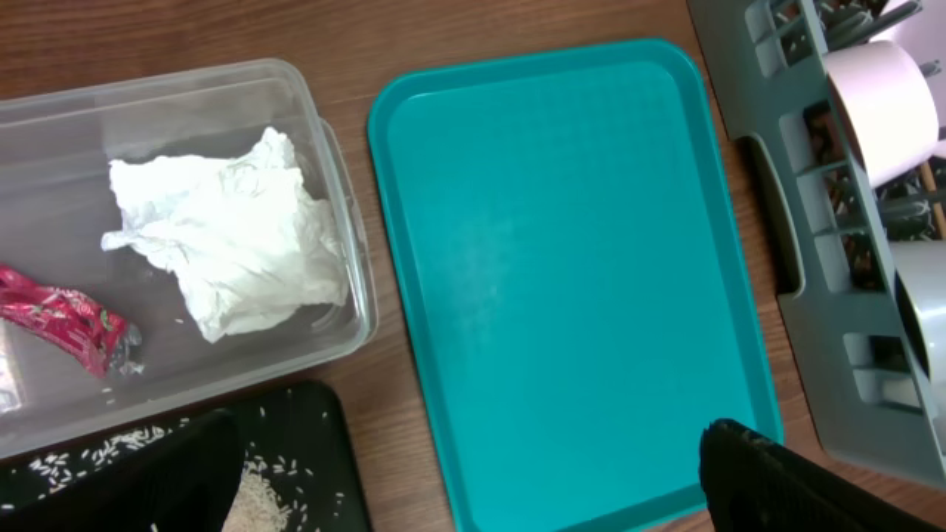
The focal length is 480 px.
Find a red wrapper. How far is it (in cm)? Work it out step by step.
Location: (61, 321)
Edges: (53, 343), (84, 294)
Size in the image = sqrt((84 - 53)**2 + (343 - 294)**2) = 58 px
Actual size ~ 3.8 cm
Depth = focal length * actual size / size in the image = 480 * 3.8 / 58 = 31.4 cm
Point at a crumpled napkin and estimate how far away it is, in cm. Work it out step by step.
Location: (237, 235)
Edges: (203, 157), (240, 332)
Size in the image = sqrt((240 - 203)**2 + (332 - 157)**2) = 179 px
Actual size ~ 13.2 cm
Depth = focal length * actual size / size in the image = 480 * 13.2 / 179 = 35.4 cm
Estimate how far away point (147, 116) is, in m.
0.303
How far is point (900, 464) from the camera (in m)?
0.378
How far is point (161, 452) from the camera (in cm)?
7.2
